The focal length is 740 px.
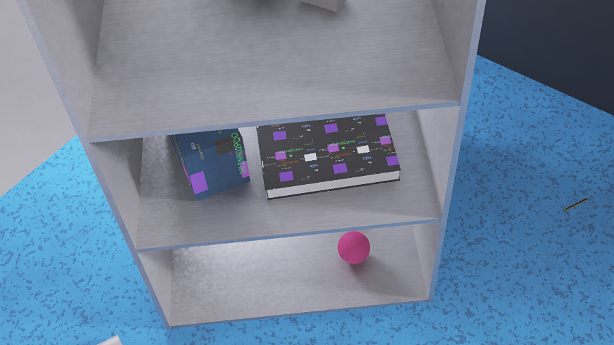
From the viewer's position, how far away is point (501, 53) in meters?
1.176

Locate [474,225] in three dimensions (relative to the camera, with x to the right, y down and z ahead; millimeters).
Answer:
(229, 73, 1009)

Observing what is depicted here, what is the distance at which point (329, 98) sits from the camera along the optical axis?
25.87 inches

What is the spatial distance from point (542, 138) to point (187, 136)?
0.573 meters

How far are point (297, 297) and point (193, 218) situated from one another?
21.0 centimetres

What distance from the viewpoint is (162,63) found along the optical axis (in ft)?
2.283

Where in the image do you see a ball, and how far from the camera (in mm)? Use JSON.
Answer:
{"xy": [353, 247], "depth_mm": 943}

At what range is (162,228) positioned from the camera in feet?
2.631

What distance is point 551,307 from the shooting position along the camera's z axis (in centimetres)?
92.9

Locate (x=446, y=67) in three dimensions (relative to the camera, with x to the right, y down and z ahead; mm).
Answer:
(127, -96, 673)

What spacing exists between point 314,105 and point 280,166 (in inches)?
7.11

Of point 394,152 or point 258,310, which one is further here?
point 258,310

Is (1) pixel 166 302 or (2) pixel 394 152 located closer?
(2) pixel 394 152

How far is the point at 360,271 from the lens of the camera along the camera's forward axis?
3.171ft

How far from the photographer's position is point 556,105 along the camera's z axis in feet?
3.728

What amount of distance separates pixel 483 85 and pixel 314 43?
542mm

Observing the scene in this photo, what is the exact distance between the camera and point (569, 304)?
0.929m
